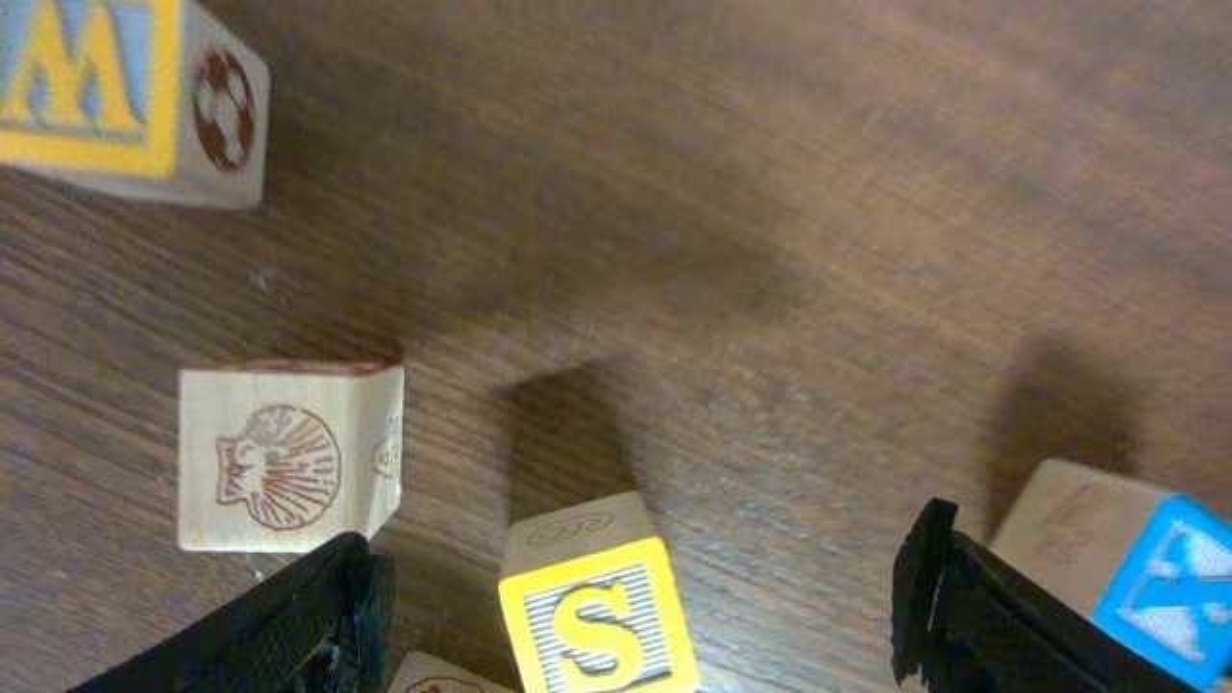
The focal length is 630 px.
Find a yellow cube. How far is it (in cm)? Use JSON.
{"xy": [591, 609], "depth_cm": 11.3}
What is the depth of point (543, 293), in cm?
14.8
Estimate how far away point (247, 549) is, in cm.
10.9
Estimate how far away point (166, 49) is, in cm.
10.4
